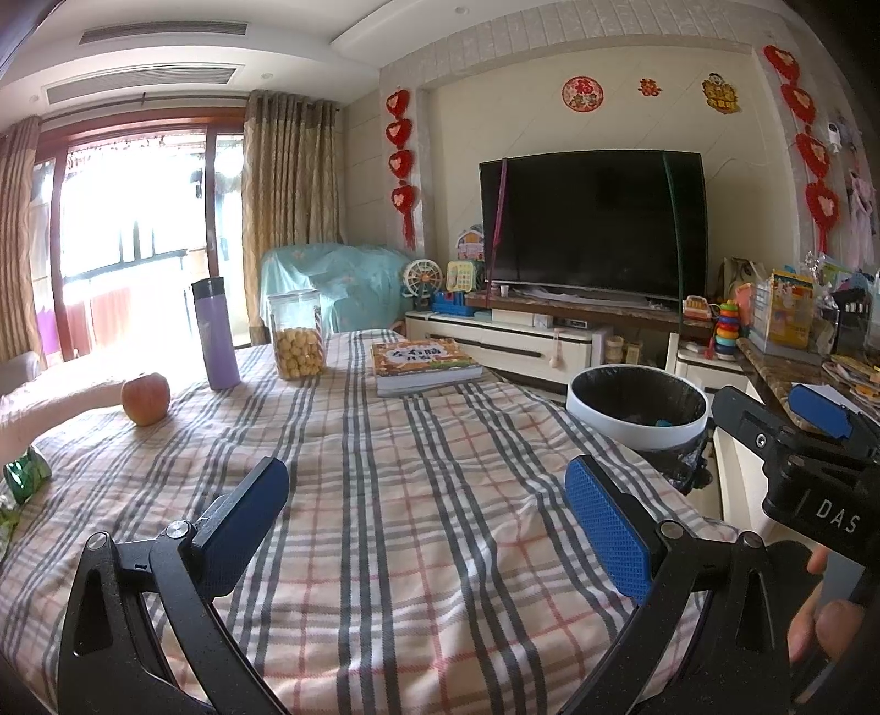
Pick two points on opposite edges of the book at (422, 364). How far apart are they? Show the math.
Real size ≈ 15.5 cm
Edge pixels: (375, 371), (469, 358)
Apparent size = √((469 − 375)² + (371 − 358)²) = 95 px
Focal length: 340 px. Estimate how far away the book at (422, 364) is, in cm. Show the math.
Depth = focal length × real size ÷ apparent size = 340 × 15.5 ÷ 95 = 55.5 cm
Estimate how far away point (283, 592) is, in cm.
17.5
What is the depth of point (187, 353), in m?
3.219
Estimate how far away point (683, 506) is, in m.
0.209
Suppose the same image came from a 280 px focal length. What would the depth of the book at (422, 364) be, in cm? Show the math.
Depth = focal length × real size ÷ apparent size = 280 × 15.5 ÷ 95 = 45.7 cm
